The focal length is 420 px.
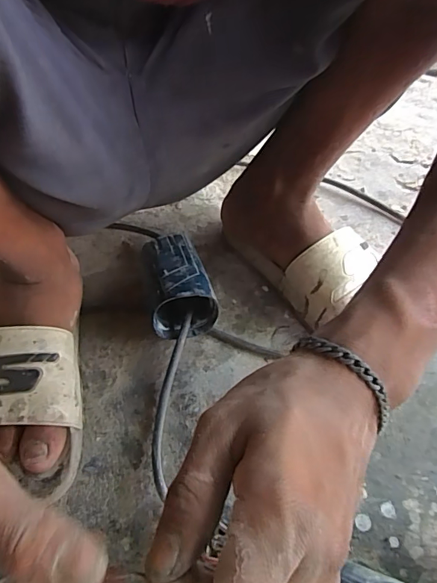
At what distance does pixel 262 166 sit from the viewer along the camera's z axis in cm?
42.8

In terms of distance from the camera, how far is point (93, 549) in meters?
0.143

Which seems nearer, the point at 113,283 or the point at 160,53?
the point at 160,53

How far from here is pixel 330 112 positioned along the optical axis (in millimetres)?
362

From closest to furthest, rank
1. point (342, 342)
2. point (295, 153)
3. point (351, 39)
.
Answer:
1. point (342, 342)
2. point (351, 39)
3. point (295, 153)

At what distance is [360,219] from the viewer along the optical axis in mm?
548

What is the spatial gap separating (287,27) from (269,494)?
294 millimetres

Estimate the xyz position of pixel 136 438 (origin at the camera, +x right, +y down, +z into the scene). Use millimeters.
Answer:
(-69, 122, 348)

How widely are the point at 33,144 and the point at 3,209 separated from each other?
0.069 metres

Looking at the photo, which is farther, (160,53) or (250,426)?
(160,53)

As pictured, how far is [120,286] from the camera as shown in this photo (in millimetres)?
458

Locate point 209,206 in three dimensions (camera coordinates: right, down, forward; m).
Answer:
(-0.012, -0.108, 0.542)

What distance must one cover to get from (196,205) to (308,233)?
0.181 meters

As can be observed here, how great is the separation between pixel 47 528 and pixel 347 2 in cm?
32.6

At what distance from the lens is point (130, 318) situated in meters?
0.428

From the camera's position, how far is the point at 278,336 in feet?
1.406

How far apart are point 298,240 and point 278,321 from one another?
85 millimetres

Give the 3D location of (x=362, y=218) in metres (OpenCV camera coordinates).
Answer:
(0.177, -0.091, 0.548)

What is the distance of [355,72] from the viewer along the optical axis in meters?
0.338

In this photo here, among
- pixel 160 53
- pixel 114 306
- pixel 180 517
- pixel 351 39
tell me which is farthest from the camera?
pixel 114 306

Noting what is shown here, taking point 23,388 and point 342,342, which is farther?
point 23,388

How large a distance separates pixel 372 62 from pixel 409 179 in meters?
0.313

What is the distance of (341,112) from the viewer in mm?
357
